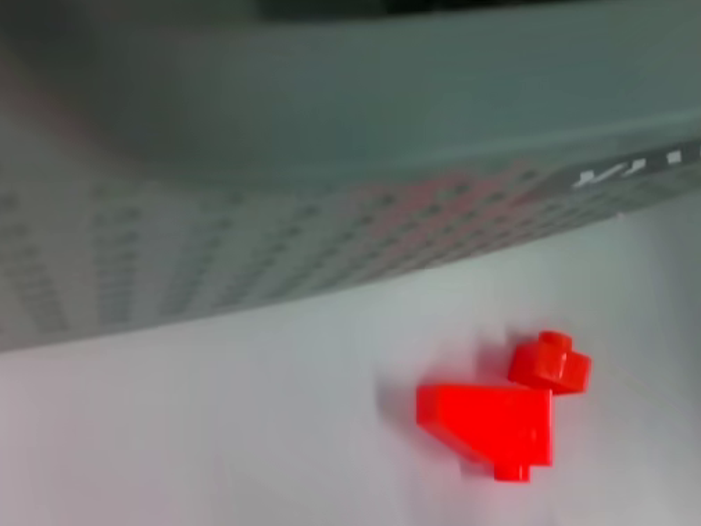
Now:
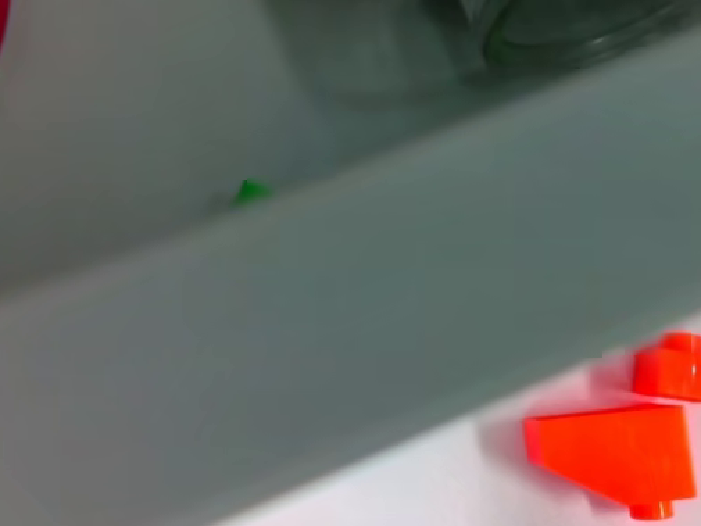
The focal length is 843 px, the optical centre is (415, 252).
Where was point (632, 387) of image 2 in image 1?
[509, 376]
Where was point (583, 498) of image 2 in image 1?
[456, 464]
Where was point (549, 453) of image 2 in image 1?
[439, 413]
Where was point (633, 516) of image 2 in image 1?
[496, 478]
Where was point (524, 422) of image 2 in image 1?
[417, 388]
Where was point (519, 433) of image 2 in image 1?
[412, 398]
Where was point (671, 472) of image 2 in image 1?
[534, 442]
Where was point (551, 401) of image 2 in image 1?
[442, 375]
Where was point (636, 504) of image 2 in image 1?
[503, 465]
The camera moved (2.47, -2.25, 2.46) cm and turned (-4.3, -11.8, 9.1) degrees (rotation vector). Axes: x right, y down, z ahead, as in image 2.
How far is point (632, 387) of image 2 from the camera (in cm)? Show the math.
In image 1: (509, 376)
Lens distortion: small
Corrected for the turn = (509, 376) rotated by (4.3, 11.8, -9.1) degrees = (704, 285)
Parallax in y = 285 - 387 = -102 px
Pixels from centre = 285 - 252 = 33 px
Depth = (focal length × move down - pixels from centre × move ahead) / parallax = (843 × (-2.25) - 33 × 2.46) / (-102) = (-1896.75 - 81.18) / (-102) = -1977.93 / (-102) = 19.4 cm
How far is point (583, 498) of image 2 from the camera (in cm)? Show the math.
In image 1: (456, 464)
Lens distortion: small
Corrected for the turn = (456, 464) rotated by (4.3, 11.8, -9.1) degrees = (661, 381)
Parallax in y = 381 - 498 = -117 px
Pixels from centre = 381 - 252 = 129 px
Depth = (focal length × move down - pixels from centre × move ahead) / parallax = (843 × (-2.25) - 129 × 2.46) / (-117) = (-1896.75 - 317.34) / (-117) = -2214.09 / (-117) = 18.9 cm
